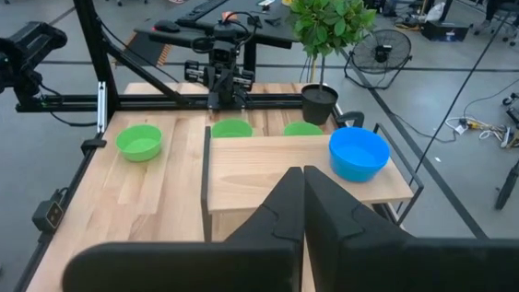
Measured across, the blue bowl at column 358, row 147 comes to 116 mm.
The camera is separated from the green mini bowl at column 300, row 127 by 908 mm.
